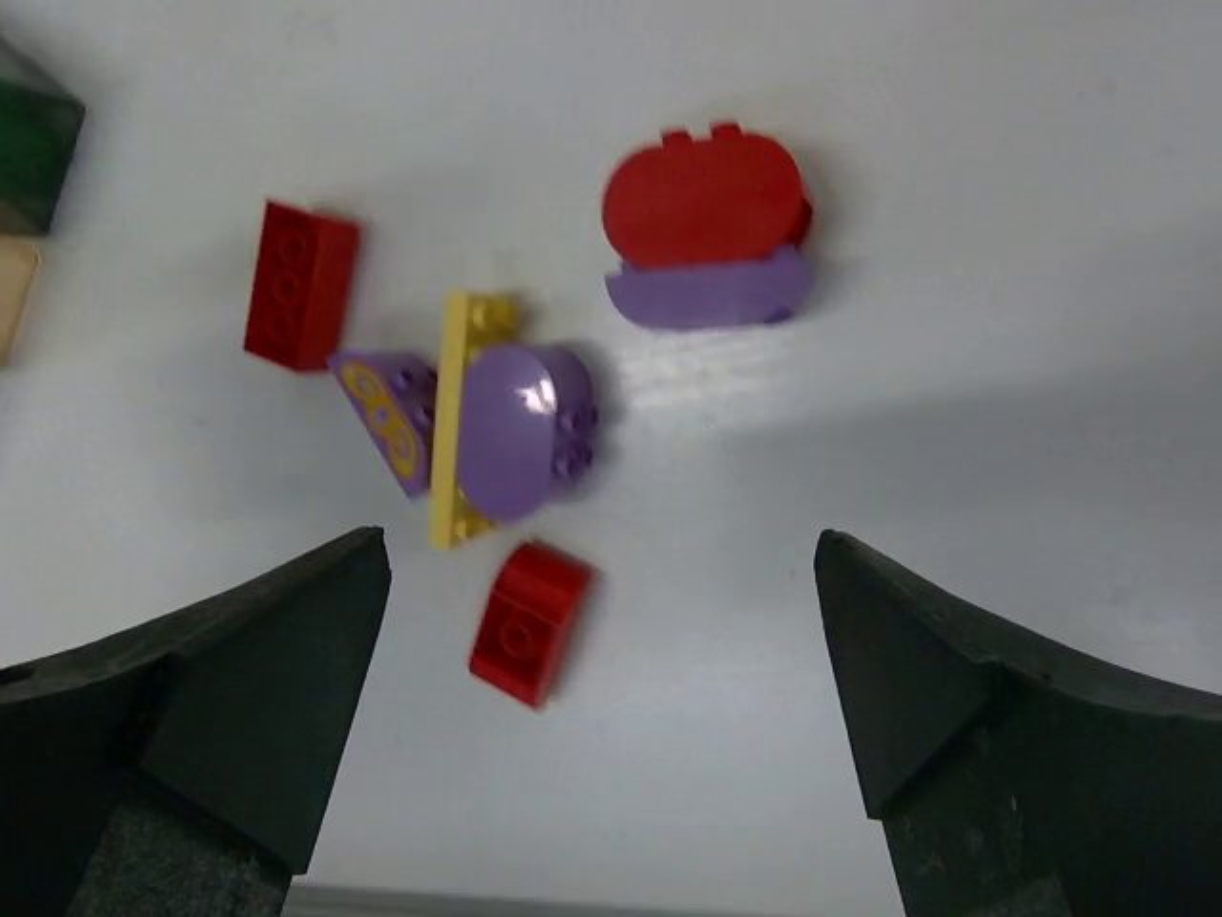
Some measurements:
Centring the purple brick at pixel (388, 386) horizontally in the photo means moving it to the right.
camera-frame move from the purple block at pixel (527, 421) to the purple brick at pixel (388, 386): 0.055 meters to the left, 0.014 meters up and 0.018 meters forward
